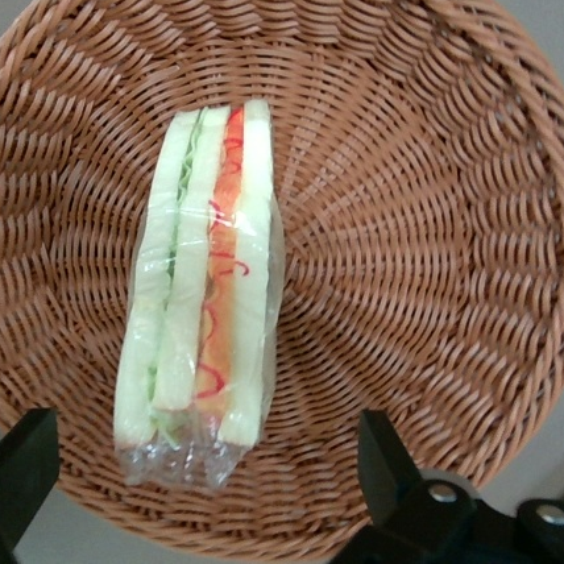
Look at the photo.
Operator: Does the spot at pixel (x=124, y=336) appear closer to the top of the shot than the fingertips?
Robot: Yes.
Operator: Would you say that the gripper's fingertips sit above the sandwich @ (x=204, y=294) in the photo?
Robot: No.
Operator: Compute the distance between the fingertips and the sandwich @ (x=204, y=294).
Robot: 4.3 centimeters.
